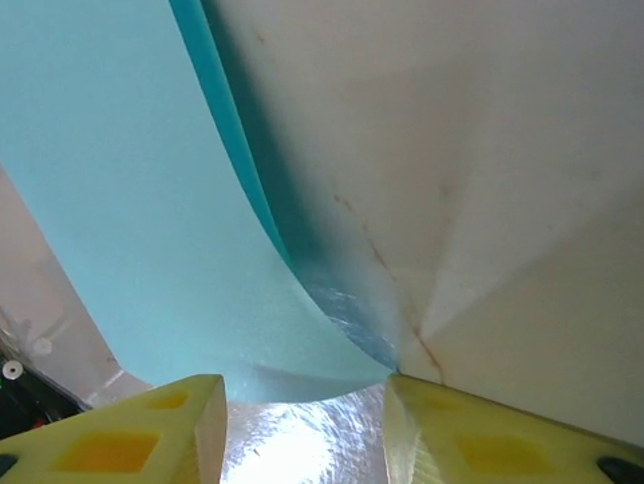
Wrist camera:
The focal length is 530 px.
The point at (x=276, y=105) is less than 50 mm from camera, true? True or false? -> false
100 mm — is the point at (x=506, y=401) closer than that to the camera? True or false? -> true
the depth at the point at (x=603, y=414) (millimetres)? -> Looks like 68 mm.
